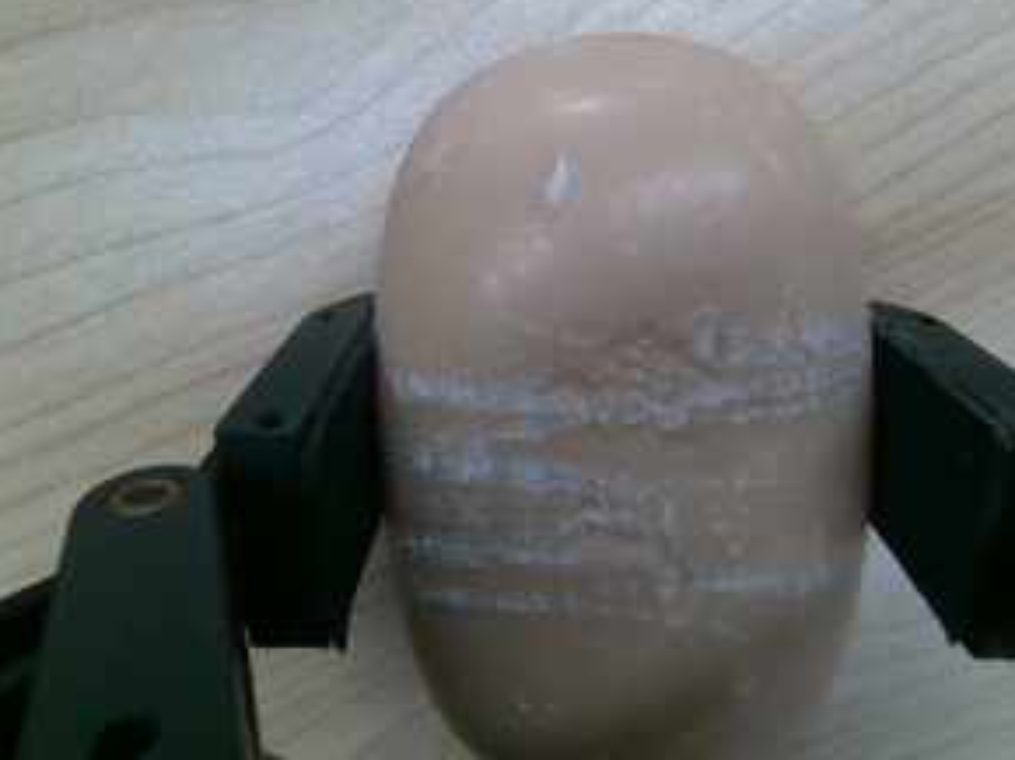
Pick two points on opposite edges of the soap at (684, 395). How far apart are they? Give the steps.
Actual size ≈ 5.0 cm
Edge pixels: (381, 401), (870, 392)
Apparent size = √((870 − 381)² + (401 − 392)²) = 489 px
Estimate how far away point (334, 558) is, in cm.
7.2
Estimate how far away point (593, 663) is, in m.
0.072
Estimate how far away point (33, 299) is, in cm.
10.7
